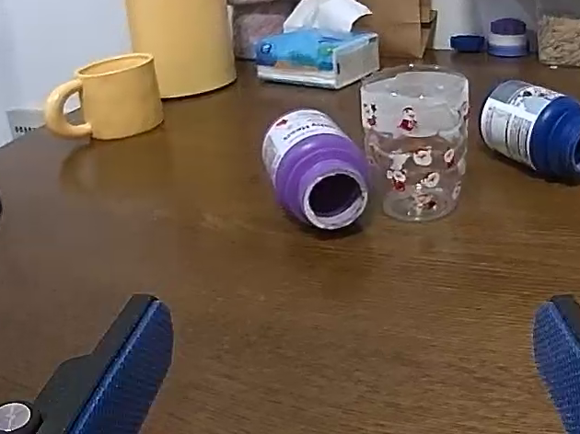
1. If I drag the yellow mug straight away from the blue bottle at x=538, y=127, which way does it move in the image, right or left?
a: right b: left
b
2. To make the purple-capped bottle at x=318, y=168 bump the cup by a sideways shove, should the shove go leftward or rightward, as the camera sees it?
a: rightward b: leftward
a
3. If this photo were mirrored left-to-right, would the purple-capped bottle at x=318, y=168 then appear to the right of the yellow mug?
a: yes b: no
b
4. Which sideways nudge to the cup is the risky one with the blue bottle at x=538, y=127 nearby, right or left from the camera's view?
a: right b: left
a
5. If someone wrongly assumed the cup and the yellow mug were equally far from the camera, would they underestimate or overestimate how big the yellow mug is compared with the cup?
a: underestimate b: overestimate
a
